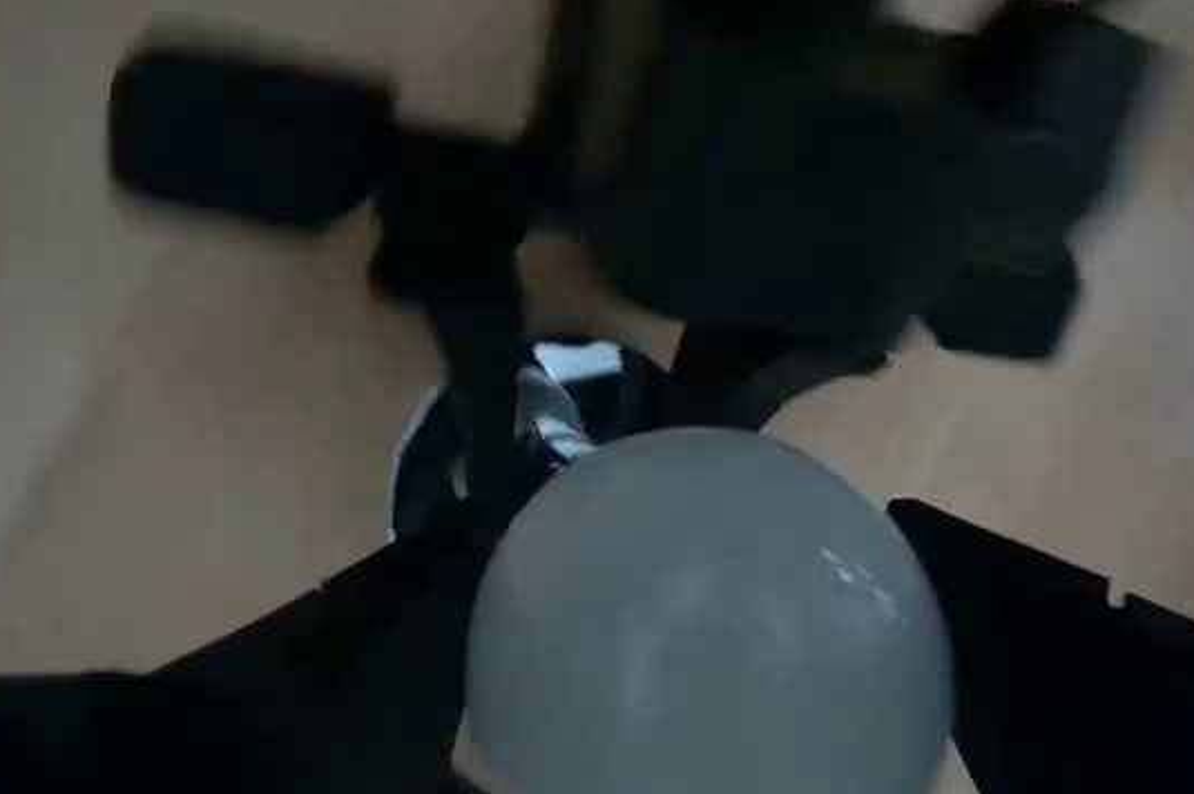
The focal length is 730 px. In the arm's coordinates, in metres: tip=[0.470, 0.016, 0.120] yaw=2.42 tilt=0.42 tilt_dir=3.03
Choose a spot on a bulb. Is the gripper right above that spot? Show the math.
Bulb: pixel (706, 630)
Where the gripper would land: (692, 522)
Gap right in the picture ≈ -0.012 m
Gap up in the picture ≈ -0.004 m
Picture right, in the arm's axes = (cos(yaw), sin(yaw)) = (cos(2.42), sin(2.42)) = (-0.751, 0.661)
Picture up, in the arm's axes = (-sin(yaw), cos(yaw)) = (-0.661, -0.751)
Move = gap right × picture right + gap up × picture up = -0.012 × (-0.751, 0.661) + (-0.004) × (-0.661, -0.751) = (0.012, -0.005) m
Target = tip + move = (0.470, 0.016) + (0.012, -0.005) = (0.482, 0.011) m
Length of the move = √(0.012² + (-0.005)²) = 0.013 m
Lined up (within 0.02 m)? 0.013 < 0.02, so yes
